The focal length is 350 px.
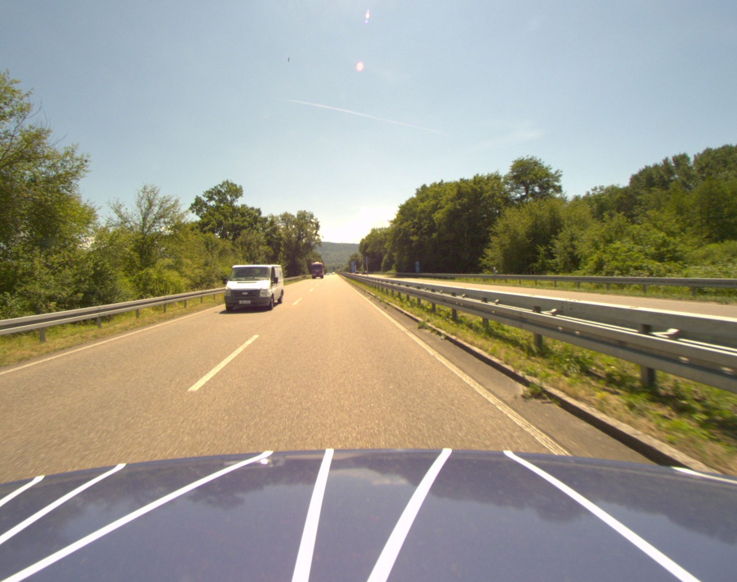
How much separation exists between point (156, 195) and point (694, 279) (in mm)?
29235

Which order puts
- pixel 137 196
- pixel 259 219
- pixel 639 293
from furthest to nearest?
pixel 259 219 → pixel 137 196 → pixel 639 293

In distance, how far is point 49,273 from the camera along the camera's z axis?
11895 mm

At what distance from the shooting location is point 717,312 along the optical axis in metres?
11.6

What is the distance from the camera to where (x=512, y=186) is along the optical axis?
4926 cm

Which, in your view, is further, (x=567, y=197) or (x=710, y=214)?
(x=710, y=214)

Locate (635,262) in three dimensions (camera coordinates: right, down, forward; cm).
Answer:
(1426, -161, 2057)

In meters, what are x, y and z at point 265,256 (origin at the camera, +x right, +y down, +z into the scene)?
(-14.32, -4.67, 45.75)

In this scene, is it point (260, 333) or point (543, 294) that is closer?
point (260, 333)

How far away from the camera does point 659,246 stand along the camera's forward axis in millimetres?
21180

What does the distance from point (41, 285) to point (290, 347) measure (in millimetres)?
10990

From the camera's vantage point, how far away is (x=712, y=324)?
9554 millimetres

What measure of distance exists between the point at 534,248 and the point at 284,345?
33.8 m

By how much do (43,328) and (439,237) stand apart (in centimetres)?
4846

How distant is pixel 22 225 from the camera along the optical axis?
536 inches

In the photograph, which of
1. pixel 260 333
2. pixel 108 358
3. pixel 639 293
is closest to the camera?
pixel 108 358

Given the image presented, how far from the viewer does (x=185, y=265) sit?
22.4m

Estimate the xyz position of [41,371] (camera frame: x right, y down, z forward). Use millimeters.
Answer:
(-6053, 1488, 5824)

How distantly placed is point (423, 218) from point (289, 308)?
47.1 metres

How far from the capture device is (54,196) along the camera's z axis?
569 inches

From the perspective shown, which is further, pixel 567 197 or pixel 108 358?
pixel 567 197

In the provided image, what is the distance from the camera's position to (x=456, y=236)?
1991 inches

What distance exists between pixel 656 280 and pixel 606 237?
27.6ft
